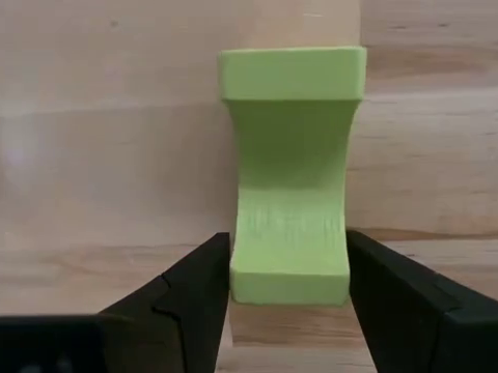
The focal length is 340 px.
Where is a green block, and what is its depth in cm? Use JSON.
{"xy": [292, 207], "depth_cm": 9.0}
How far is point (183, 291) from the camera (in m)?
0.066
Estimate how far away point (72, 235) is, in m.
0.116
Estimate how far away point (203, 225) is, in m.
0.111
